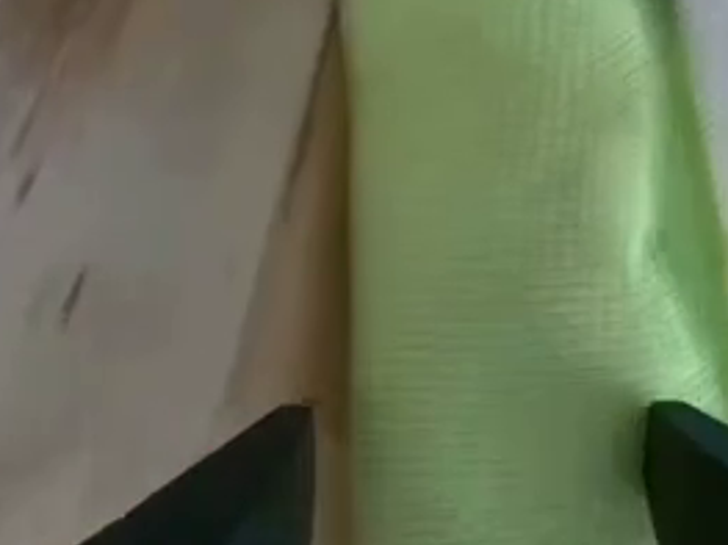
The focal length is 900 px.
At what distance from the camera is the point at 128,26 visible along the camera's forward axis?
5.05 inches

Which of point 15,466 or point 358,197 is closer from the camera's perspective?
point 15,466

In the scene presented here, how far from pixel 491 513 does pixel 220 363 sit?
1.61 inches

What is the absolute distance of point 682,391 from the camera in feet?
0.371

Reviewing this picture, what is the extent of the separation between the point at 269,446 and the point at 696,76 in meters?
0.139

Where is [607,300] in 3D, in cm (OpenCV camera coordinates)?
(3.1, 0.4, 11.2)

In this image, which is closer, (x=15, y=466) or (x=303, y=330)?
(x=15, y=466)

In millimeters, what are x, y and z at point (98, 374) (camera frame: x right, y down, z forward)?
(-33, 13, 114)

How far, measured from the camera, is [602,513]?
0.108 metres

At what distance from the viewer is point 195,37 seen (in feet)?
0.435

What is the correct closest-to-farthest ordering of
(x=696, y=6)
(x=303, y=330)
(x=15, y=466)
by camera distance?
(x=15, y=466)
(x=303, y=330)
(x=696, y=6)

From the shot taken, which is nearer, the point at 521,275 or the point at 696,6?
the point at 521,275

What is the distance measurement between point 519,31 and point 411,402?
5.2cm

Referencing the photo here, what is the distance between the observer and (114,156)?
12.2 centimetres

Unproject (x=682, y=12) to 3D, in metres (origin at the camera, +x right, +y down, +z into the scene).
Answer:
(0.069, -0.056, 0.191)

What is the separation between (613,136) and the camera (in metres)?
0.117

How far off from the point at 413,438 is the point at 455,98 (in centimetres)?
4.7

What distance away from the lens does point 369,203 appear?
0.129 meters

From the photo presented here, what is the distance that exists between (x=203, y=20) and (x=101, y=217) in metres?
0.035

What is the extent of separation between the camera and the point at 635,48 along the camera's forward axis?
0.398ft

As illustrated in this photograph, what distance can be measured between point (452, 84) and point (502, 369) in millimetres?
41

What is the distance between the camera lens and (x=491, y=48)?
12.4 cm

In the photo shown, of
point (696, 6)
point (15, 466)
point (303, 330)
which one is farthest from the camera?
point (696, 6)
